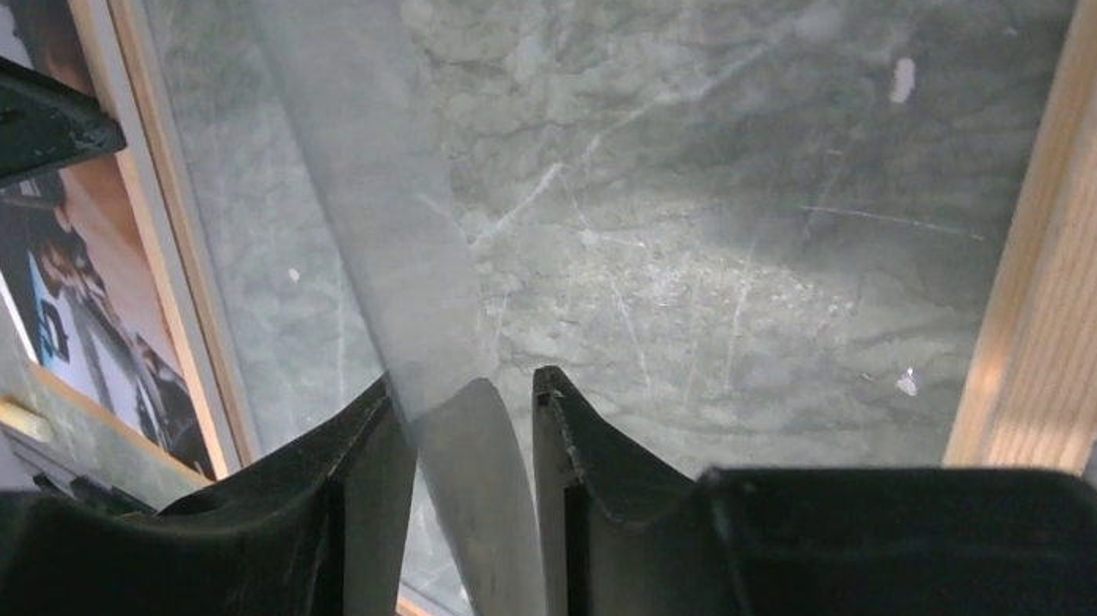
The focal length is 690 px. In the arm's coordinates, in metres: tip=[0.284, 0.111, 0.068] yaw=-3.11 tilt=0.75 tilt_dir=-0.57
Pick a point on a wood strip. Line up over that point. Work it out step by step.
Wood strip: at (1077, 276)
Spot straight below the gripper: (613, 281)
Gap right in the image ≈ 0.096 m
Gap up in the image ≈ 0.030 m
Image right, in the arm's axes = (cos(yaw), sin(yaw)) = (cos(-3.11), sin(-3.11)) = (-1.000, -0.032)
Image up, in the arm's axes = (-sin(yaw), cos(yaw)) = (0.032, -1.000)
Move = gap right × image right + gap up × image up = 0.096 × (-1.000, -0.032) + 0.030 × (0.032, -1.000) = (-0.095, -0.033) m
New position = tip + move = (0.284, 0.111) + (-0.095, -0.033) = (0.189, 0.078) m
Distance to move = √((-0.095)² + (-0.033)²) = 0.101 m
Lined up before the move (within 0.02 m)? 0.101 ≥ 0.02, so no
